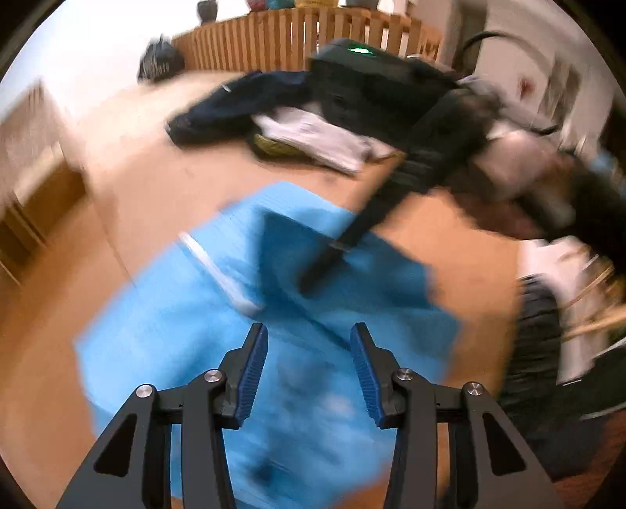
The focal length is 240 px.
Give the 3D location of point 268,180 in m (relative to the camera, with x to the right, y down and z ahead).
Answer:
(-0.060, -0.121, 0.324)

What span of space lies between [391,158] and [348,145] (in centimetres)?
8.0

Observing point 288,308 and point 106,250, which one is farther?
point 106,250

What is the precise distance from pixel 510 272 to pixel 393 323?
0.22 m

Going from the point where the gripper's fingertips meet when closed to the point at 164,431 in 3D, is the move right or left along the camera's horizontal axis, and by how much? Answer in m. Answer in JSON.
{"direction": "left", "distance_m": 0.050}

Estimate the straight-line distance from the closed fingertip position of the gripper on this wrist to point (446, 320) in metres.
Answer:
0.15

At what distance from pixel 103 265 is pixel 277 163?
0.31 m

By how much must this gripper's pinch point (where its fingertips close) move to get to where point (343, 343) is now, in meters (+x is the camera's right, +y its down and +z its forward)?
(0.025, 0.026, 0.049)

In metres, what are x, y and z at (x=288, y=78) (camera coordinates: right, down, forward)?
(-0.040, -0.334, 0.333)

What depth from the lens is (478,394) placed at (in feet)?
0.20

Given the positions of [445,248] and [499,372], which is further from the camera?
[445,248]

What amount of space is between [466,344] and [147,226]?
1.403 ft

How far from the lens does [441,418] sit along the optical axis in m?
0.07

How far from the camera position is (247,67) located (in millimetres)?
721

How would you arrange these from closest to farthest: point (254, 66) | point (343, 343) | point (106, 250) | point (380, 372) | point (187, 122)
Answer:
point (380, 372)
point (343, 343)
point (106, 250)
point (187, 122)
point (254, 66)

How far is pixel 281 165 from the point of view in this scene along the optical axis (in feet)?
1.13

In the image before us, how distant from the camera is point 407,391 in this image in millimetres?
70

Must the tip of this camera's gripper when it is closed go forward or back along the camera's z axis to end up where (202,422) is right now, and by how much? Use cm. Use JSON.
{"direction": "back", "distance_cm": 7.7}

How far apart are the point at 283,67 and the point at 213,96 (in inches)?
16.86

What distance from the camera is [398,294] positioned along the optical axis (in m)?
0.20

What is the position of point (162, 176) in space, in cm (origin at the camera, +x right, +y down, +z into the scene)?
(-26.1, -15.7, 34.5)

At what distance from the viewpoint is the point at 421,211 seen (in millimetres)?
298

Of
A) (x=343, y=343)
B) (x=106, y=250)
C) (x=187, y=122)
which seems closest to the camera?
(x=343, y=343)

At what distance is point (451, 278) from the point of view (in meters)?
0.24

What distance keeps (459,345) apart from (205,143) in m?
0.52

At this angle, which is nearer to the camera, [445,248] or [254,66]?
[445,248]

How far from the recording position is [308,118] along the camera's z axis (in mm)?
341
